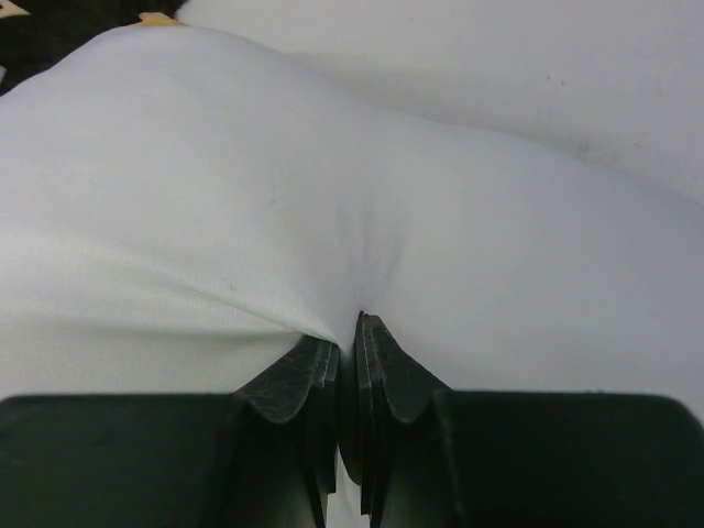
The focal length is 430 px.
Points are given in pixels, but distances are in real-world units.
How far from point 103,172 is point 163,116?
37 mm

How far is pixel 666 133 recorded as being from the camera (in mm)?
454

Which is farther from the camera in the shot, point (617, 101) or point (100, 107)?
point (617, 101)

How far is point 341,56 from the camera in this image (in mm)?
530

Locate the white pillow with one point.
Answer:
[352,252]

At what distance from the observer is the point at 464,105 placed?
0.48 metres

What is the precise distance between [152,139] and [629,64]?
0.51m

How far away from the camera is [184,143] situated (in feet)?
0.64

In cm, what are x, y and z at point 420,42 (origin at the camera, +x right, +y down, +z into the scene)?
(8.1, -26.8, 50.9)

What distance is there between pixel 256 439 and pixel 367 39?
1.881 ft

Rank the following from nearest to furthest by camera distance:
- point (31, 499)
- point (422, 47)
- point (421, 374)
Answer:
point (31, 499) < point (421, 374) < point (422, 47)

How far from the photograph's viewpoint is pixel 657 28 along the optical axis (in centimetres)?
46.5

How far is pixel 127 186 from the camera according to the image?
7.45 inches

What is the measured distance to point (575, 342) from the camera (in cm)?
38.2

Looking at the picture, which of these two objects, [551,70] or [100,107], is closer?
[100,107]

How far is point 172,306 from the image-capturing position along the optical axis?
0.18 metres

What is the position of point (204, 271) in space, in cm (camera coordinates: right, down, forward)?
(-6.1, 0.1, 17.7)

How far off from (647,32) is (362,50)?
1.035 feet
